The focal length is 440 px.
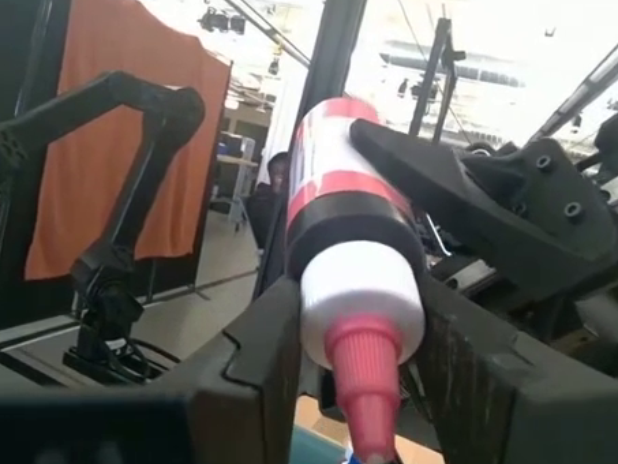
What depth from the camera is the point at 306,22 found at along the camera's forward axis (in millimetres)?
3933

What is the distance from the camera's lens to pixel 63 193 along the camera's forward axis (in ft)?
7.128

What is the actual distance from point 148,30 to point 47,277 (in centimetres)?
143.4

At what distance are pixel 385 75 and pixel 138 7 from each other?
2580 millimetres

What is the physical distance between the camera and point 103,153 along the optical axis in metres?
2.323

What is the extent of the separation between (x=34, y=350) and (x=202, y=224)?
149.0 centimetres

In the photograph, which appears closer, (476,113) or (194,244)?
(194,244)

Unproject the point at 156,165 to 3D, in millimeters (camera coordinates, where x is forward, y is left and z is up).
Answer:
(614, 212, 92)

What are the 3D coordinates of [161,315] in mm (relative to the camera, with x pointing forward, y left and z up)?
(2899, 960, -546)

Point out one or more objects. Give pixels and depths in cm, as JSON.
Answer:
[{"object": "white shoulder", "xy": [319, 310], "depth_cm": 8.9}]

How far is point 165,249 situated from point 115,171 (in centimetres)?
74.9

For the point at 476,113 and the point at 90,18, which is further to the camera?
the point at 476,113

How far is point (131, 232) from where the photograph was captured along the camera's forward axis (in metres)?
0.619

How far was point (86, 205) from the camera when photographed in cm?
232.4

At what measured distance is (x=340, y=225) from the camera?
0.099m

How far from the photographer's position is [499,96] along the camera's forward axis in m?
4.184

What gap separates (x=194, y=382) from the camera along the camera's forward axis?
5.9 centimetres

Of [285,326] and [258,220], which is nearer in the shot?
[285,326]
